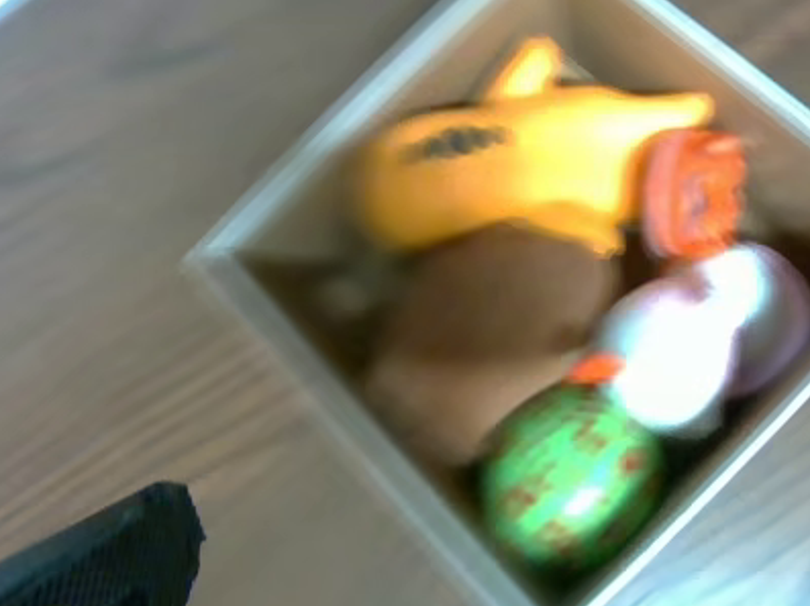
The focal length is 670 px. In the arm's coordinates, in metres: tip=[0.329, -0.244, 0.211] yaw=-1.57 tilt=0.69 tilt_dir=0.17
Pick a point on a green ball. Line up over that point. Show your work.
Green ball: at (572, 474)
Spot straight below the gripper: (552, 473)
Error right in the image ≈ 0.007 m
Error up in the image ≈ -0.001 m
Image right, in the arm's axes = (cos(yaw), sin(yaw)) = (cos(-1.57), sin(-1.57)) = (0.001, -1.000)
Image up, in the arm's axes = (-sin(yaw), cos(yaw)) = (1.000, 0.001)
Move = error right * image right + error up * image up = 0.007 * (0.001, -1.000) + (-0.001) * (1.000, 0.001) = (-0.001, -0.007) m
Target = tip + move = (0.329, -0.244) + (-0.001, -0.007) = (0.328, -0.251) m
Length of the move = sqrt((-0.001)^2 + (-0.007)^2) = 0.007 m
Lined up already (within 0.02 m)? 0.007 < 0.02, so yes
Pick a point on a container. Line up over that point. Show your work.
Container: at (258, 307)
Spot straight below the gripper: (552, 473)
Error right in the image ≈ -0.106 m
Error up in the image ≈ 0.057 m
Image right, in the arm's axes = (cos(yaw), sin(yaw)) = (cos(-1.57), sin(-1.57)) = (0.001, -1.000)
Image up, in the arm's axes = (-sin(yaw), cos(yaw)) = (1.000, 0.001)
Move = error right * image right + error up * image up = -0.106 * (0.001, -1.000) + 0.057 * (1.000, 0.001) = (0.057, 0.106) m
Target = tip + move = (0.329, -0.244) + (0.057, 0.106) = (0.386, -0.138) m
Length of the move = sqrt(0.057^2 + 0.106^2) = 0.120 m
Lined up already (within 0.02 m)? 0.120 >= 0.02, so no
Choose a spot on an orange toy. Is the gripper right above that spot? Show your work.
Orange toy: at (690, 194)
Spot straight below the gripper: (552, 473)
Error right in the image ≈ 0.054 m
Error up in the image ≈ 0.105 m
Image right, in the arm's axes = (cos(yaw), sin(yaw)) = (cos(-1.57), sin(-1.57)) = (0.001, -1.000)
Image up, in the arm's axes = (-sin(yaw), cos(yaw)) = (1.000, 0.001)
Move = error right * image right + error up * image up = 0.054 * (0.001, -1.000) + 0.105 * (1.000, 0.001) = (0.105, -0.054) m
Target = tip + move = (0.329, -0.244) + (0.105, -0.054) = (0.434, -0.298) m
Length of the move = sqrt(0.105^2 + (-0.054)^2) = 0.118 m
Lined up (within 0.02 m)? 0.118 >= 0.02, so no
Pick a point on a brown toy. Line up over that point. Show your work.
Brown toy: at (486, 327)
Spot straight below the gripper: (552, 473)
Error right in the image ≈ -0.025 m
Error up in the image ≈ 0.052 m
Image right, in the arm's axes = (cos(yaw), sin(yaw)) = (cos(-1.57), sin(-1.57)) = (0.001, -1.000)
Image up, in the arm's axes = (-sin(yaw), cos(yaw)) = (1.000, 0.001)
Move = error right * image right + error up * image up = -0.025 * (0.001, -1.000) + 0.052 * (1.000, 0.001) = (0.052, 0.025) m
Target = tip + move = (0.329, -0.244) + (0.052, 0.025) = (0.381, -0.219) m
Length of the move = sqrt(0.052^2 + 0.025^2) = 0.058 m
Lined up already (within 0.02 m)? 0.058 >= 0.02, so no
